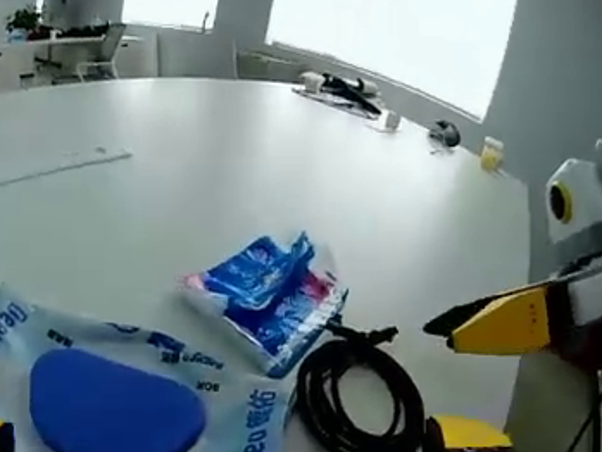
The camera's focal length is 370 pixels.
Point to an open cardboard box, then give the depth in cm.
not found
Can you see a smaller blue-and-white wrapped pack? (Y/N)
Y
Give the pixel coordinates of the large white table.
x=175, y=164
